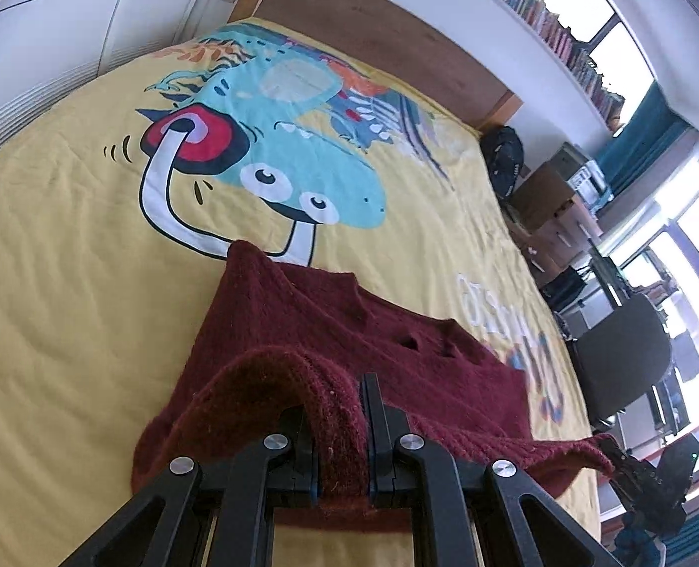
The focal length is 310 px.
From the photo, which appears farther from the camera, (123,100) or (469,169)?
(469,169)

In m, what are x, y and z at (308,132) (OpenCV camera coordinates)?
(-0.095, -0.360, 0.662)

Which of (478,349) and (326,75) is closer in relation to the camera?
(478,349)

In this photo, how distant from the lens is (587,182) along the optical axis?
4.624ft

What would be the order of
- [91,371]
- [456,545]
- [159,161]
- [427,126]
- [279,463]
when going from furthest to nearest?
[427,126], [159,161], [91,371], [279,463], [456,545]

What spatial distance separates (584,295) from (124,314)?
7.338 feet

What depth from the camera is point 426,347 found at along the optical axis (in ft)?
1.353

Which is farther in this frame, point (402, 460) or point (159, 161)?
point (159, 161)

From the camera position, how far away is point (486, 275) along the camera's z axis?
0.716 m

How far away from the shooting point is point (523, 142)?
1.577m

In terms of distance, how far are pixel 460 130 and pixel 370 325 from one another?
1388 mm

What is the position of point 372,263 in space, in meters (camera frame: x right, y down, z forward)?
(0.036, -0.032, 0.482)

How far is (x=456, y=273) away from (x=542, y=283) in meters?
1.667

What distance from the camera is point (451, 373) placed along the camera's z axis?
393 millimetres

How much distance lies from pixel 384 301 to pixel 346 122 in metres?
0.657

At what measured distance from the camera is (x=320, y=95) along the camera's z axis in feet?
2.848

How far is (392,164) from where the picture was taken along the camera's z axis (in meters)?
0.800

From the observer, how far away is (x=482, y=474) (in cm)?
6.3

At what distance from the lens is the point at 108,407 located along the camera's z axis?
190 mm

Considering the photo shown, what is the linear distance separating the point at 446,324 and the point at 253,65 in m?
0.967

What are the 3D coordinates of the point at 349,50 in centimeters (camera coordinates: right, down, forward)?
(1.2, -117.8, 120.9)

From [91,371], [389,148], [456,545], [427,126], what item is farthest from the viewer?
[427,126]

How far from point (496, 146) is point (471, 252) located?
42.83 inches
